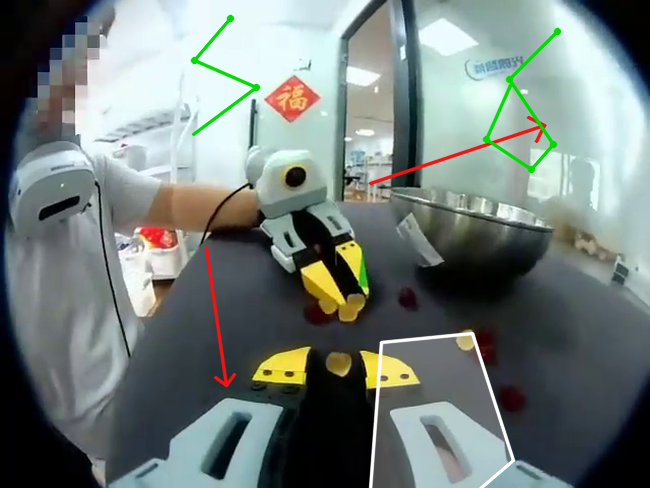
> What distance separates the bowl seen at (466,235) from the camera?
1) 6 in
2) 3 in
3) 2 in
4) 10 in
1
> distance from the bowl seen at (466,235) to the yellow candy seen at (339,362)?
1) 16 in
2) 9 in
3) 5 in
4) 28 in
3
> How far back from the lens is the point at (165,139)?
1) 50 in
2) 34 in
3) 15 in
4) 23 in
1
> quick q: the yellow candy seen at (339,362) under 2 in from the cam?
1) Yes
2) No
2
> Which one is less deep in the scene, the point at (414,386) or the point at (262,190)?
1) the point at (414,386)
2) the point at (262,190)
1
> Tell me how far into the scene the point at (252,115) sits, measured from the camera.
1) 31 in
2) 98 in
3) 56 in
3
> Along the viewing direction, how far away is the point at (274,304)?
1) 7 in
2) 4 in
1
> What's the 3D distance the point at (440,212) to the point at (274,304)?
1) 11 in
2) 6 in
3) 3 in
2
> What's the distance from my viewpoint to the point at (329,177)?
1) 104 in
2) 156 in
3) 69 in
3
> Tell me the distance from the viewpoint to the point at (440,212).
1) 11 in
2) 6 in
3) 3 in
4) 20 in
2
